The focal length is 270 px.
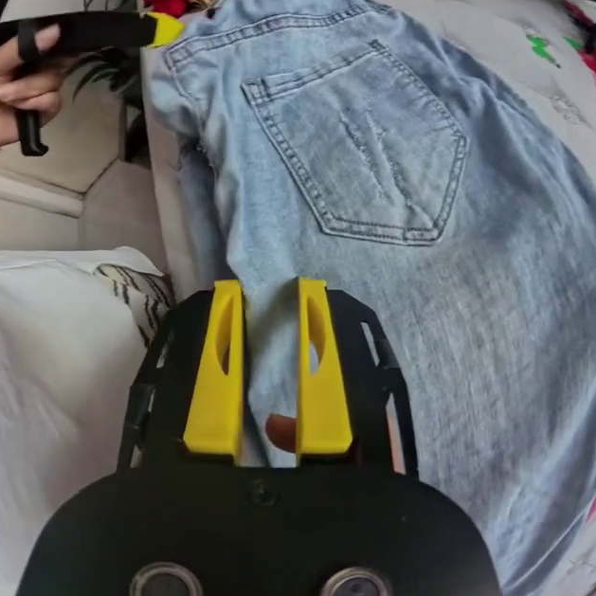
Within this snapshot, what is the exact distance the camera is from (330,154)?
19.3 cm

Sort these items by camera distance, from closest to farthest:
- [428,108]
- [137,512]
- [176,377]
[137,512], [176,377], [428,108]

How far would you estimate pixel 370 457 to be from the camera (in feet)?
0.197

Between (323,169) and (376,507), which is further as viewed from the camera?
(323,169)

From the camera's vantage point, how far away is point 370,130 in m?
0.187

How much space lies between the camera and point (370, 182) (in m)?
0.188

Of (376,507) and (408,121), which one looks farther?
(408,121)

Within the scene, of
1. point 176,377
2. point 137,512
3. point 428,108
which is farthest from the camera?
point 428,108

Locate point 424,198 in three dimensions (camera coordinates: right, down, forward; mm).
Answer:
(96, -72, 182)

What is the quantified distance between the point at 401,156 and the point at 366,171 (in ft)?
0.103

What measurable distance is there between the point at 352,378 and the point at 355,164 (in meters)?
0.169

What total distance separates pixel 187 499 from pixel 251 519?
0.014m

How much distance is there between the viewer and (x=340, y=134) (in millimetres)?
192

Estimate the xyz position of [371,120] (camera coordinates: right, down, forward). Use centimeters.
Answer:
(6.6, -14.2, 18.8)

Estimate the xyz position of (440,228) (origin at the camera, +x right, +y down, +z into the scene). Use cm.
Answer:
(10.6, -4.9, 18.2)

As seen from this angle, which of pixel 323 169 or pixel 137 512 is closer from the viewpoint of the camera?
pixel 137 512

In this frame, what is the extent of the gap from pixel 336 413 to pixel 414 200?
17.2cm

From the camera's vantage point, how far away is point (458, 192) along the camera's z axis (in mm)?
181

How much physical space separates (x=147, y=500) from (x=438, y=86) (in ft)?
1.031

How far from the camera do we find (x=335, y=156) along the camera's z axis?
192 millimetres

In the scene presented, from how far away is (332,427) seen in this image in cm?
6.6

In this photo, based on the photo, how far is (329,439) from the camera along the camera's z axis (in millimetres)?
63

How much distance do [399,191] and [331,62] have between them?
0.148 metres
